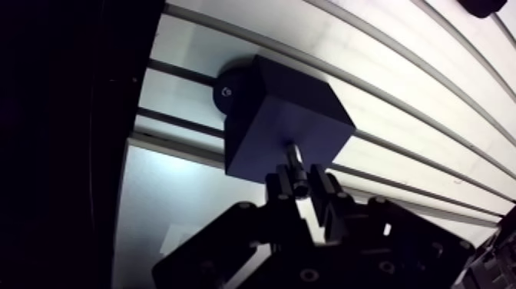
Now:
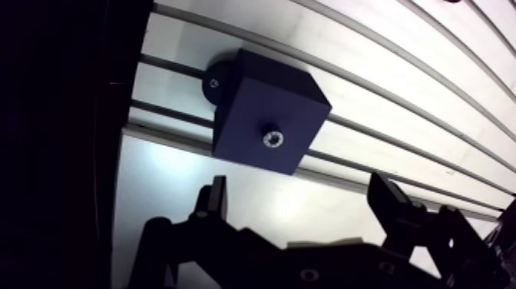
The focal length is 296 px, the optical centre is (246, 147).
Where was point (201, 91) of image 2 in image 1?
[212, 99]
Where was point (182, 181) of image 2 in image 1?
[190, 192]
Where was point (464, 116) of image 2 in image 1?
[477, 128]
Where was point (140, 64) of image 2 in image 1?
[148, 69]
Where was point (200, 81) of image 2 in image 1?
[210, 88]
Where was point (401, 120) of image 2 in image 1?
[416, 132]
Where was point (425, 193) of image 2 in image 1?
[431, 201]
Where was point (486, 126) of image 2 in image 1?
[496, 138]
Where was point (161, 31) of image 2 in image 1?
[172, 35]
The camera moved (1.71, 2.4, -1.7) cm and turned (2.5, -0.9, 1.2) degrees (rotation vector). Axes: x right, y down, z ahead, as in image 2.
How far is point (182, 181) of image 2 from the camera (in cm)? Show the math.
Match in image 1: (190, 192)
Lens distortion: small
With the camera's turn undone = (190, 192) rotated by (-2.5, 0.9, -1.2) degrees = (195, 206)
Shift in y = 206 - 181 = 25 px
Pixels from centre = 206 - 147 = 59 px
Depth = (focal length · move down - pixels from centre · move ahead) / shift = (296 · 2.4 - 59 · (-1.7)) / 25 = (710.4 - (-100.3)) / 25 = 810.7 / 25 = 32.4 cm
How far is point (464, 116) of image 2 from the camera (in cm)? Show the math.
Match in image 1: (477, 128)
Lens distortion: too large to triangulate
Depth by eye ≈ 32.2 cm
